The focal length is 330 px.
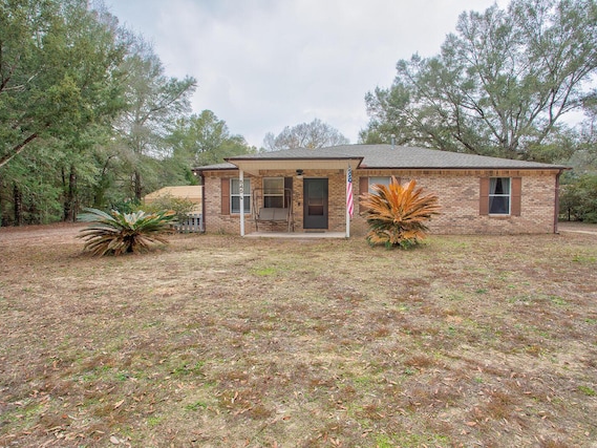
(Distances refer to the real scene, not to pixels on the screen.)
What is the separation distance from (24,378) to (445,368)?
2.86 meters

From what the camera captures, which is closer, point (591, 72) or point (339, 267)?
point (339, 267)

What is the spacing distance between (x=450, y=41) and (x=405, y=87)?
432 centimetres

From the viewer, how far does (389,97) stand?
24260 millimetres

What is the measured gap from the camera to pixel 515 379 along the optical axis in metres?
2.10

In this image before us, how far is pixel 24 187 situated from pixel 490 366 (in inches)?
827

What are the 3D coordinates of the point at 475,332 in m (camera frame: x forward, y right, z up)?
(2.88, 1.60, -0.97)

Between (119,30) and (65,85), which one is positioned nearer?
(65,85)

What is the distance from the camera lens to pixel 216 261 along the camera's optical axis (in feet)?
21.0

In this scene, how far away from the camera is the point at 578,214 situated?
17.2m

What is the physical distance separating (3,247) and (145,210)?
166 inches

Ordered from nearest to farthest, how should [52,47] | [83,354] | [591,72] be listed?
[83,354] < [52,47] < [591,72]

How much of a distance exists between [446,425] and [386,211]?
6.33 metres

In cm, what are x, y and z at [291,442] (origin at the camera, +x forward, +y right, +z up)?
(161, -3, -108)

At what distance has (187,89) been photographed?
23.7 meters

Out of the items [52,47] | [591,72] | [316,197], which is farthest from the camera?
[591,72]

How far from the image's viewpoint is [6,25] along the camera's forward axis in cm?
659

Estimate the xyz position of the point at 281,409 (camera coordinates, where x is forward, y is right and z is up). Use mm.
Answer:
(1861, -93, -1056)

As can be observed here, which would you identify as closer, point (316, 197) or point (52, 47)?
point (52, 47)

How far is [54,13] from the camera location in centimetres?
770

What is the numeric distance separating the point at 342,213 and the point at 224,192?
14.6 ft

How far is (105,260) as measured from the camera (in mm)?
6574

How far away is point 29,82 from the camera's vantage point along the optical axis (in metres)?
7.32
